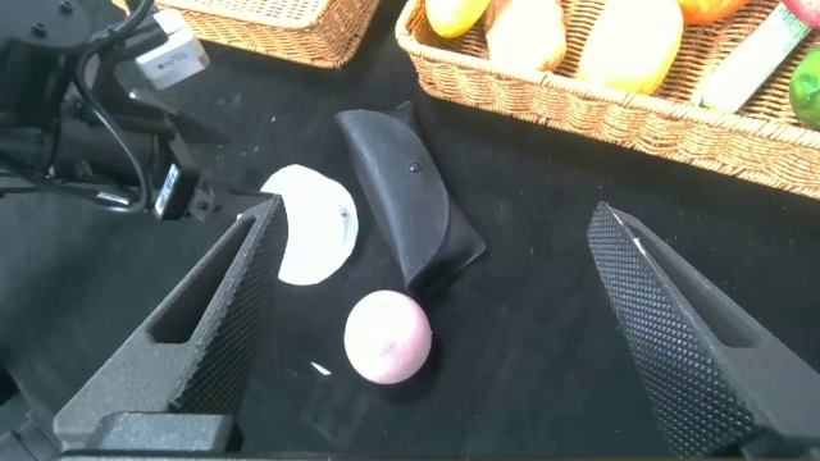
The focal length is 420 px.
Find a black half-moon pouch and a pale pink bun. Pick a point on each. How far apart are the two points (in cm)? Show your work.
Black half-moon pouch: pixel (428, 232), depth ≈ 32.3 cm
Pale pink bun: pixel (388, 337), depth ≈ 30.2 cm
Gap in the image plane ≈ 8.2 cm
Depth gap = 32.3 - 30.2 = 2.1 cm
Straight-line distance = sqrt(gap in the image plane^2 + depth gap^2) = sqrt(8.2^2 + 2.1^2) = 8.5 cm
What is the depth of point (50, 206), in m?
0.535
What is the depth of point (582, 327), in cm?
29.9
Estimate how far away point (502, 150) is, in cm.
35.5
